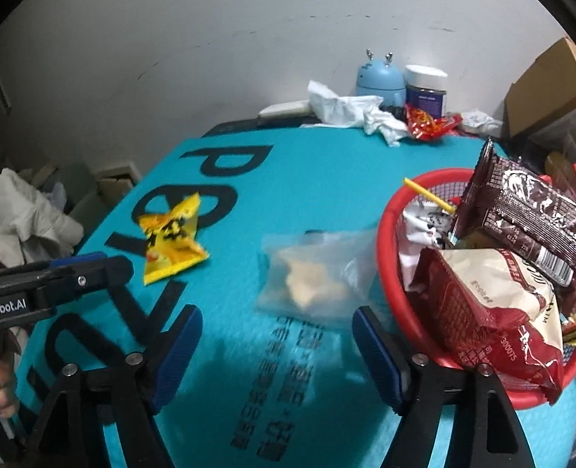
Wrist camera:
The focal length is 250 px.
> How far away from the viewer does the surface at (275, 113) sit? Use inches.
16.0
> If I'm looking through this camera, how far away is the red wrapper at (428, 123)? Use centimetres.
27.6
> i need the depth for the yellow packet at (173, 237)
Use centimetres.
19.8
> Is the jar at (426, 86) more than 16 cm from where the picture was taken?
Yes
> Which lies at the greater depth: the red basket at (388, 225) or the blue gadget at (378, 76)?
blue gadget
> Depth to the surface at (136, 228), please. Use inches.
10.8
